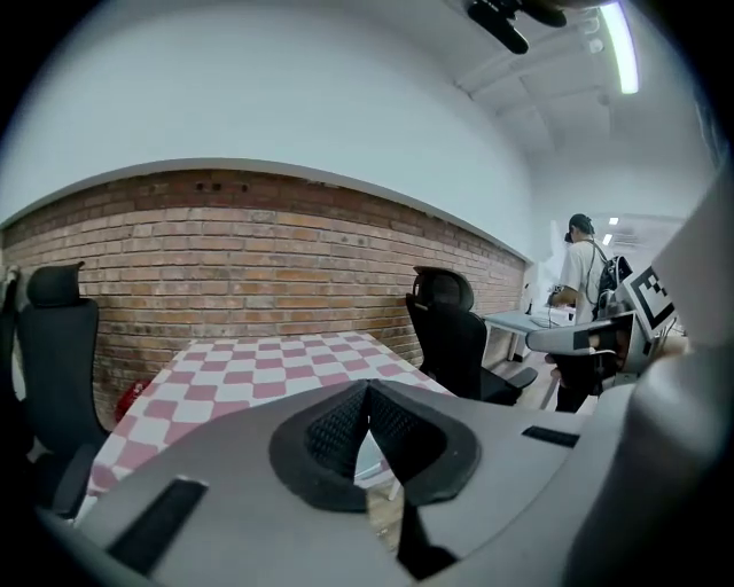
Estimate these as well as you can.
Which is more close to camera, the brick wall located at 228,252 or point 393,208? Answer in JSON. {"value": "brick wall located at 228,252"}
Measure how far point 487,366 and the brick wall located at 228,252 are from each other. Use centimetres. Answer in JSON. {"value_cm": 257.1}
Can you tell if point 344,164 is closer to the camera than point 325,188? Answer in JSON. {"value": true}
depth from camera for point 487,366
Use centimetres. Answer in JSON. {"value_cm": 177.4}
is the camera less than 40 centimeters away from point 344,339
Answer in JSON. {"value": false}
